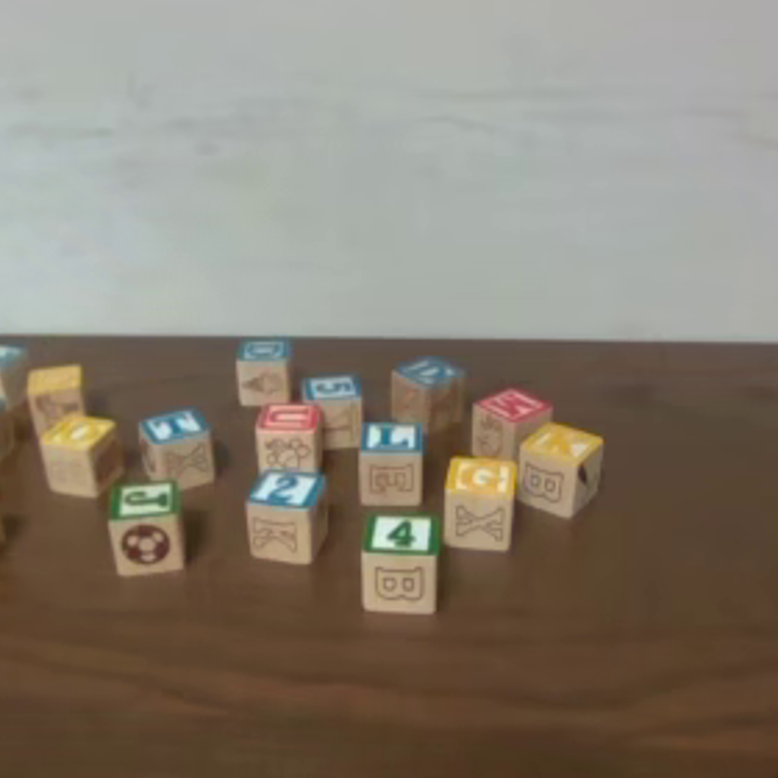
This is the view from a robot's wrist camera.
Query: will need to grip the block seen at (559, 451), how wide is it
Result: about 40 mm
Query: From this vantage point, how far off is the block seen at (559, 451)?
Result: about 420 mm
